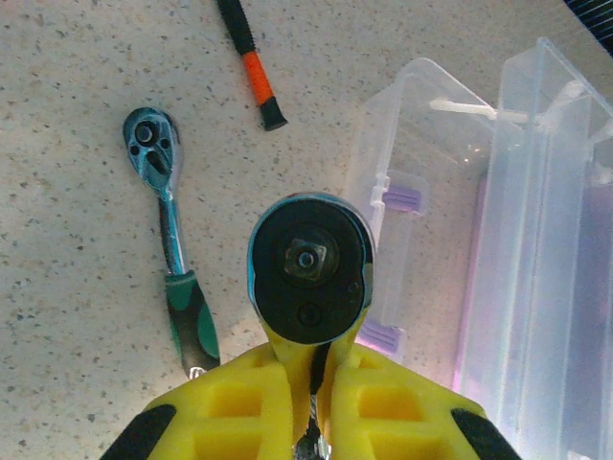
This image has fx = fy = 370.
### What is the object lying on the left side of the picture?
A ratchet wrench

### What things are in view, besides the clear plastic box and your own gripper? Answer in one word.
Tools

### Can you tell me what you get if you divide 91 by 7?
Dividing 91 by 7 gives 13.

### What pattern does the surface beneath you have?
It is speckled with small darker flecks on a pale background.

### closest to cam between the thin black-and-orange screwdriver at 251,63 and the green-handled ratchet at 180,287?
The green-handled ratchet.

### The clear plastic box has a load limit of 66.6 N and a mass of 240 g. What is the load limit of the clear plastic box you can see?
The clear plastic box has a load limit of 66.6 N.

